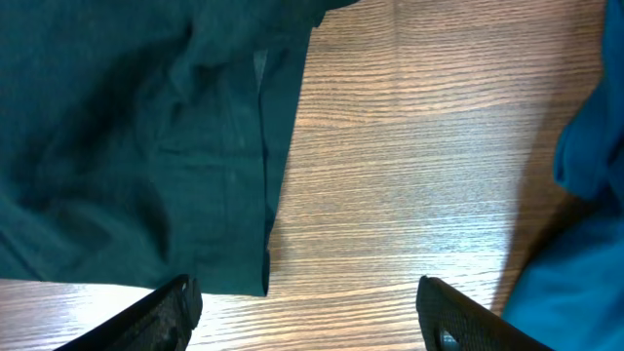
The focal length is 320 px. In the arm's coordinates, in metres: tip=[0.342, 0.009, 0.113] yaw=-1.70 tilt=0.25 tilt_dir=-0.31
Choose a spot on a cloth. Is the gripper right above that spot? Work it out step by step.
Cloth: at (150, 84)
Going straight down, the gripper lands at: (301, 193)
Error right in the image ≈ -0.097 m
Error up in the image ≈ 0.072 m
Image right, in the arm's axes = (cos(yaw), sin(yaw)) = (cos(-1.70), sin(-1.70)) = (-0.129, -0.992)
Image up, in the arm's axes = (-sin(yaw), cos(yaw)) = (0.992, -0.129)
Move = error right × image right + error up × image up = -0.097 × (-0.129, -0.992) + 0.072 × (0.992, -0.129) = (0.084, 0.087) m
New position = tip + move = (0.342, 0.009) + (0.084, 0.087) = (0.426, 0.096) m
Length of the move = √(0.084² + 0.087²) = 0.121 m
Lined up (within 0.02 m)? 0.121 ≥ 0.02, so no
